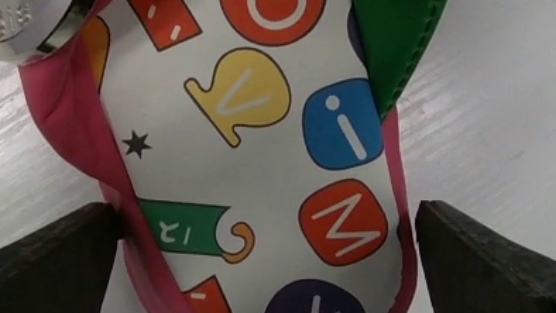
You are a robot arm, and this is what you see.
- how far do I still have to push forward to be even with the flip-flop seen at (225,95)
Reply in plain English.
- The forward distance from the fingertips along the gripper's pointing direction to the flip-flop seen at (225,95) is 1.3 cm.
